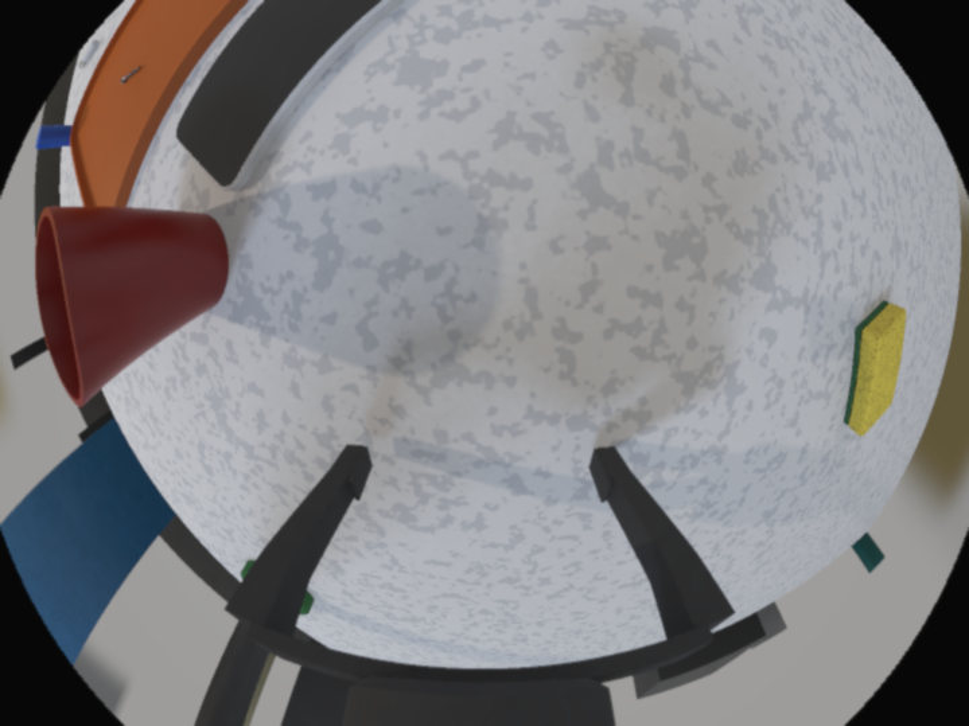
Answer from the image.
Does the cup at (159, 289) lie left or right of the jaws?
left
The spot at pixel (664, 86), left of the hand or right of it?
right
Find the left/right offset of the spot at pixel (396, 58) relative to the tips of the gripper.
left: 33 millimetres
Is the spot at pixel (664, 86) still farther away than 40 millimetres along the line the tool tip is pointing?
no
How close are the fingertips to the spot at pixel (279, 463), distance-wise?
approx. 130 millimetres
